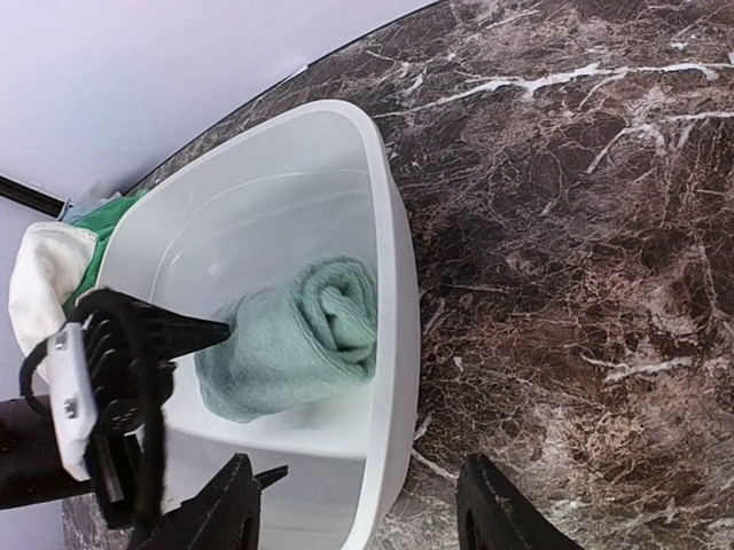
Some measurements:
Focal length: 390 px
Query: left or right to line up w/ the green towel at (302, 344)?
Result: Left
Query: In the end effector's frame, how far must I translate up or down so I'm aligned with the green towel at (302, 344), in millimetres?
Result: Down by 32 mm
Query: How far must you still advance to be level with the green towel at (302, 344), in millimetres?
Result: 105 mm
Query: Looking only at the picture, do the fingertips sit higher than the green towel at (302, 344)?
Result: No
